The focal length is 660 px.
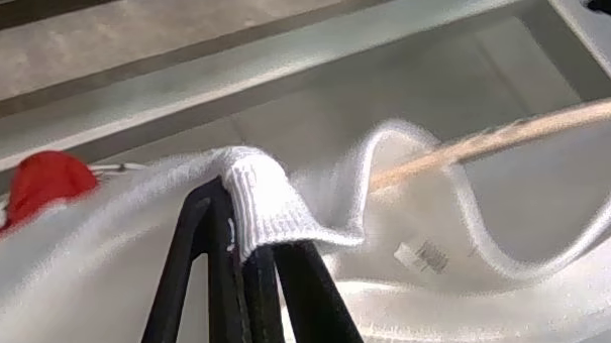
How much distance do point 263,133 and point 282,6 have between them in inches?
11.16

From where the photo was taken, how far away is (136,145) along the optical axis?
1050 mm

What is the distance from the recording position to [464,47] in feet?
4.73

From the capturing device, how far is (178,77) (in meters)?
0.97

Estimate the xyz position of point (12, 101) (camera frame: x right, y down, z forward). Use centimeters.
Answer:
(-34.4, -8.5, 73.1)

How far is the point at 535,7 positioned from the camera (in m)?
1.51

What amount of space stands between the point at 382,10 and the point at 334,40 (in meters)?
0.10

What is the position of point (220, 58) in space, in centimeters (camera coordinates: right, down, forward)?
(-13.2, -17.0, 99.5)

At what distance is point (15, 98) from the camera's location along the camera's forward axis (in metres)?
0.73

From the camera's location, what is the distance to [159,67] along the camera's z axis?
85.4 centimetres

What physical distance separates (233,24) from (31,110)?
29.2cm

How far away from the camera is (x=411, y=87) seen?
134.2cm

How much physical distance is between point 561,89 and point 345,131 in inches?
20.40

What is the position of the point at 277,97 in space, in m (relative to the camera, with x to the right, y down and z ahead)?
(-0.058, -0.133, 1.204)

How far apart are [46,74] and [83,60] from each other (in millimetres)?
50

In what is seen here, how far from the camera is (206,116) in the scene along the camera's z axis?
111.2cm

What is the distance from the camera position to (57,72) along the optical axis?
761 mm
